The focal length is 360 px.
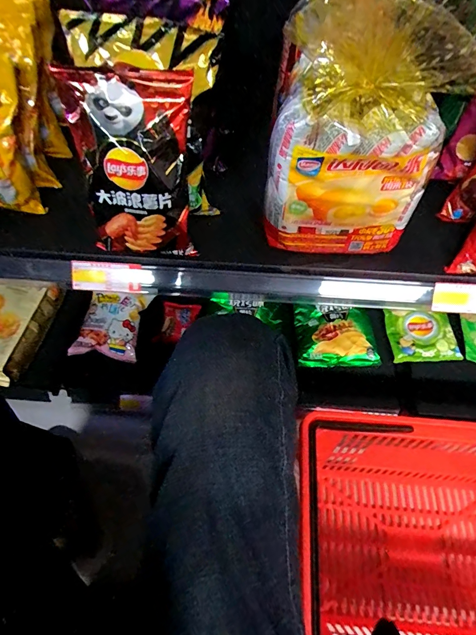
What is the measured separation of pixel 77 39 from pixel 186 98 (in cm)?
16.0

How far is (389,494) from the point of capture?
714mm

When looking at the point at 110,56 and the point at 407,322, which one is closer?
the point at 110,56

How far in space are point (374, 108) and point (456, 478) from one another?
68.4cm

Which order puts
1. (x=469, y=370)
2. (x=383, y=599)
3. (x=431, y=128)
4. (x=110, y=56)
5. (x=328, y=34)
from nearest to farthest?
(x=328, y=34) → (x=431, y=128) → (x=110, y=56) → (x=383, y=599) → (x=469, y=370)

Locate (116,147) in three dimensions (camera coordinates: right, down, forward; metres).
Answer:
(-0.128, -0.180, 0.377)

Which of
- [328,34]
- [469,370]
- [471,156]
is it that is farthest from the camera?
[469,370]

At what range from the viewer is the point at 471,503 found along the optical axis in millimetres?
709

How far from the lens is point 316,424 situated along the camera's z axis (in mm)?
536

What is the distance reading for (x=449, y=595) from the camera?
632 mm

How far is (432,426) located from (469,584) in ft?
1.156

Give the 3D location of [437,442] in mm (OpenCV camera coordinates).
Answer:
(315, 197, 562)

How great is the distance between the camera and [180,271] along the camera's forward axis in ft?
1.589

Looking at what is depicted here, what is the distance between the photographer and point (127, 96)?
35.3 cm

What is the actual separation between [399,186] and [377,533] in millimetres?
634

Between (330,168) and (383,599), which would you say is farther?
(383,599)

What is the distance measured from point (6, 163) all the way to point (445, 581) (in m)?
0.970

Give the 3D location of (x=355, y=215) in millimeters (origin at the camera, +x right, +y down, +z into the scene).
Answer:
(138, -121, 419)

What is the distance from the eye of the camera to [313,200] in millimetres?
403

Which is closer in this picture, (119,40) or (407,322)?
(119,40)

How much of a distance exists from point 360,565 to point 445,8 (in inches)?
31.04

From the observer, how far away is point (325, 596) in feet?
2.052

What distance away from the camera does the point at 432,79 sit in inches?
11.74
